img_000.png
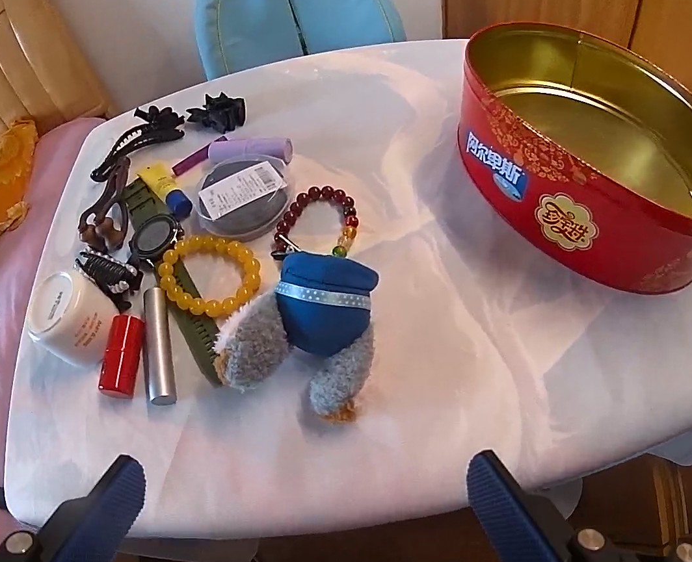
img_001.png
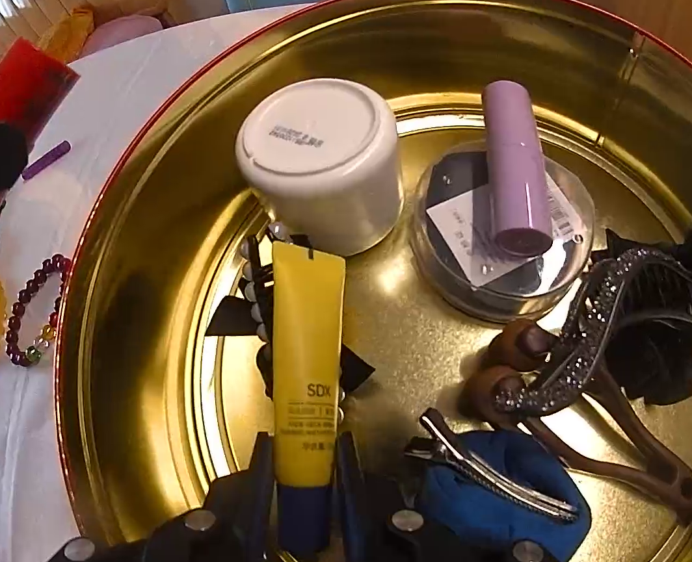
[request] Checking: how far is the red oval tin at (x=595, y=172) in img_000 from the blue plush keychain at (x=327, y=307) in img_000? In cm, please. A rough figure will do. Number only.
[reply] 17
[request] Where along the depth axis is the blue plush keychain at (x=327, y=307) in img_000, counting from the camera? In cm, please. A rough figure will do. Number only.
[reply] 20
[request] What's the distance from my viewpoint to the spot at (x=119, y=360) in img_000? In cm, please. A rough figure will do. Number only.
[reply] 23
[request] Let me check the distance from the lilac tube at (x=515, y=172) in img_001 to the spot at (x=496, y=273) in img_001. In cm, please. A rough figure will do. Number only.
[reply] 4
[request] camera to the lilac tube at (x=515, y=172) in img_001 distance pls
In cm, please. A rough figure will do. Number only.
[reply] 13
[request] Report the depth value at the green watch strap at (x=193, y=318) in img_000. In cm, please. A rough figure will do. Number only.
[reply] 26
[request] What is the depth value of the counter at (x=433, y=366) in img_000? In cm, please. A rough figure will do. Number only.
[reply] 22
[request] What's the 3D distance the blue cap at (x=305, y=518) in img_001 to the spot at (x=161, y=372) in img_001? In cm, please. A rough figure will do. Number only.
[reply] 8
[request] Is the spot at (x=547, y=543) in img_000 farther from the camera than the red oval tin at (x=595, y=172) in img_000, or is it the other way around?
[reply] red oval tin at (x=595, y=172) in img_000
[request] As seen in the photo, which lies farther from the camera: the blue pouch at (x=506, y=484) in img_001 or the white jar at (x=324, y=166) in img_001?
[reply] white jar
